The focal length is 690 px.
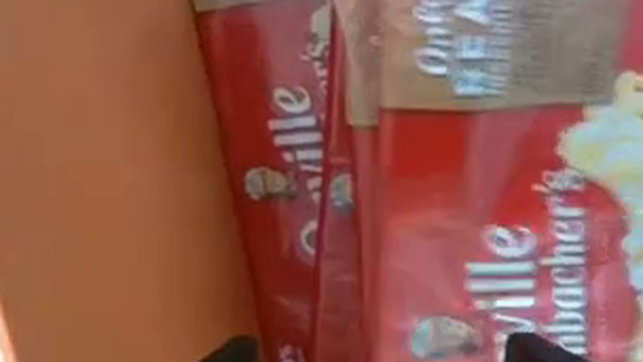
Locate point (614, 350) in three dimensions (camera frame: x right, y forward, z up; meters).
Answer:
(0.068, 0.154, -0.039)

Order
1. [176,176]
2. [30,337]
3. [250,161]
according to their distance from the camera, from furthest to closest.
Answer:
1. [250,161]
2. [176,176]
3. [30,337]

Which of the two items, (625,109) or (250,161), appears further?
(250,161)

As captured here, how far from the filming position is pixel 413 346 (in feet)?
0.516

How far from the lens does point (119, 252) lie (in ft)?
0.502

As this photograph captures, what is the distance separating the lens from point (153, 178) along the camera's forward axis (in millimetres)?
170

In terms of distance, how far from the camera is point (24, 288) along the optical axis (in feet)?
0.404

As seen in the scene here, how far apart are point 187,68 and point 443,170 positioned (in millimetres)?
84

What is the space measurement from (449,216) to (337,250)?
0.054 meters

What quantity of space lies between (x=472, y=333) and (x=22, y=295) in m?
0.097

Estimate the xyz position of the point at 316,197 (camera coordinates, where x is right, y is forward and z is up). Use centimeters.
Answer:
(-0.2, 20.2, -0.5)

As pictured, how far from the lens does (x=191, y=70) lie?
0.196m

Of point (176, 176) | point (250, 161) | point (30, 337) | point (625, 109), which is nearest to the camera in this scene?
point (30, 337)

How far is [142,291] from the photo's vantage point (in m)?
0.159

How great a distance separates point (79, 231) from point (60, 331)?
0.021m

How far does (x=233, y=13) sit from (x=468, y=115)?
0.084 metres

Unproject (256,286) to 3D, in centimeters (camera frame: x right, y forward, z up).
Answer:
(-2.0, 21.3, -3.3)

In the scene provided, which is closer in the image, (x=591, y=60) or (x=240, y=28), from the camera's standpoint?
(x=591, y=60)

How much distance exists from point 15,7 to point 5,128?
24 mm

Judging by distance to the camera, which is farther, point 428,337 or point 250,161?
point 250,161

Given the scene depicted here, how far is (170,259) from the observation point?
173mm

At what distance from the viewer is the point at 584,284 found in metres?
0.152

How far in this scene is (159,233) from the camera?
0.170 metres
